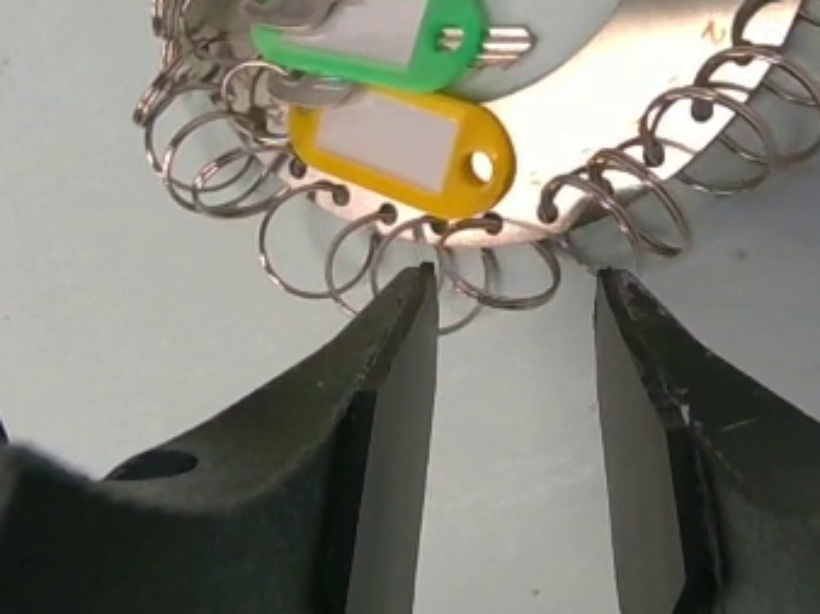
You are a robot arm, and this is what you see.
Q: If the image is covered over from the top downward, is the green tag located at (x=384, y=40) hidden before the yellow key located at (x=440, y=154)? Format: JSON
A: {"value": "yes"}
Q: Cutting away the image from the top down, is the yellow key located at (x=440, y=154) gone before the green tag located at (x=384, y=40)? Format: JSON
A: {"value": "no"}
